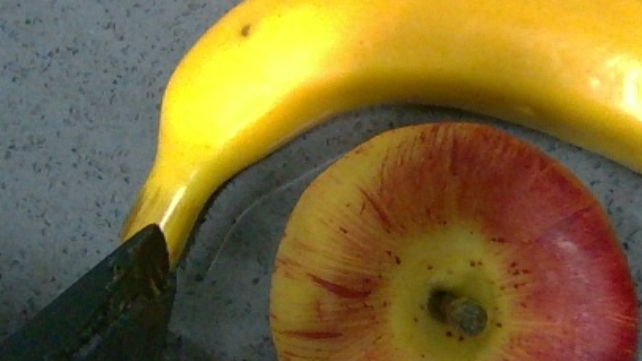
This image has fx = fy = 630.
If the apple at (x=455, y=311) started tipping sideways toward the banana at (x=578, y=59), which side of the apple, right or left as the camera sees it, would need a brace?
Right
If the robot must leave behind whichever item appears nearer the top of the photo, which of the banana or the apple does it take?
The apple
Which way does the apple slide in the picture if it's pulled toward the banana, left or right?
Right
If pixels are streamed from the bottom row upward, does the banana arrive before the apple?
No
